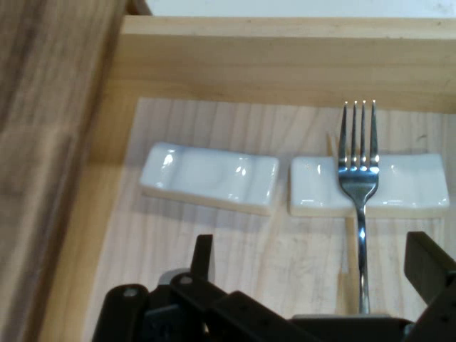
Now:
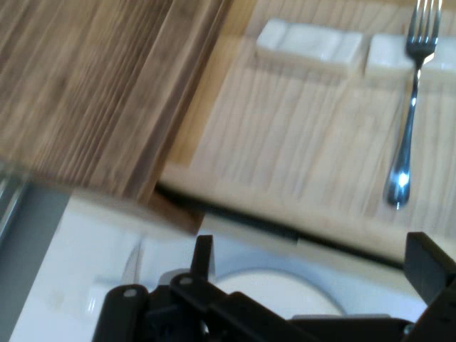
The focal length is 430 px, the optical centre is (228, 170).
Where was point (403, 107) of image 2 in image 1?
[349, 259]
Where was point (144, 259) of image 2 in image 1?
out of view
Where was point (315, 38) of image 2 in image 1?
[218, 171]
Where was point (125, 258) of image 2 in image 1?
out of view
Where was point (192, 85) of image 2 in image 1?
[33, 322]
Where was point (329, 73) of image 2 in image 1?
[244, 213]
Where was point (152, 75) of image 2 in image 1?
out of view
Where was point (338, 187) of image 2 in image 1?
out of view
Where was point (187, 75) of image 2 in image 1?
[20, 309]
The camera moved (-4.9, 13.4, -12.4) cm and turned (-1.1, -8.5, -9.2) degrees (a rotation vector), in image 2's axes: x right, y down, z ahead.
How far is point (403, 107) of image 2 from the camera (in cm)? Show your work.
In image 1: (349, 259)
Lens distortion: small
Corrected for the turn = (349, 259) rotated by (1.1, 8.5, 9.2) degrees = (404, 279)
Shift in y = 279 - 107 = 172 px
Pixels from centre = 279 - 170 = 109 px
Depth = (focal length * move down - pixels from centre * move ahead) / shift = (430 * 13.4 - 109 * (-12.4)) / 172 = (5762 - (-1351.6)) / 172 = 7113.6 / 172 = 41.4 cm
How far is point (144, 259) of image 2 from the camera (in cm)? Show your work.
In image 1: out of view, so can't triangulate
Depth ≈ 46.5 cm
